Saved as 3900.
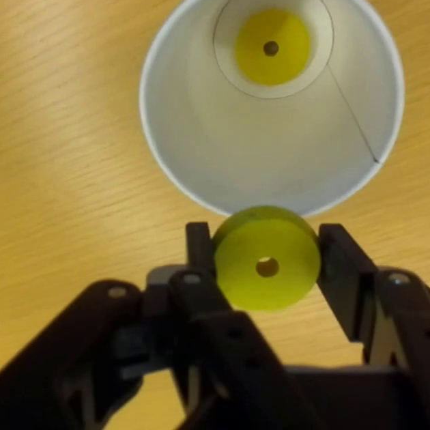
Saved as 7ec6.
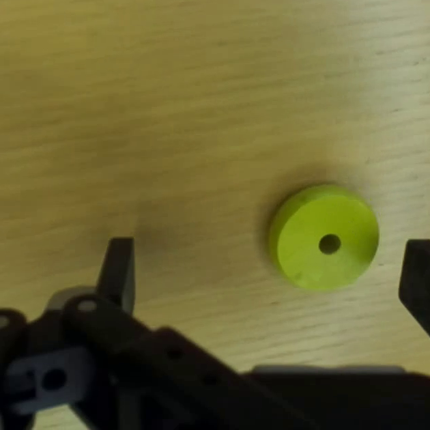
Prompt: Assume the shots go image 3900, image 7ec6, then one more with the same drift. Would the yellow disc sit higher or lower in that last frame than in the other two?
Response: lower

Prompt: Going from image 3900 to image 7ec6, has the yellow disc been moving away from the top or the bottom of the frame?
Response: the top

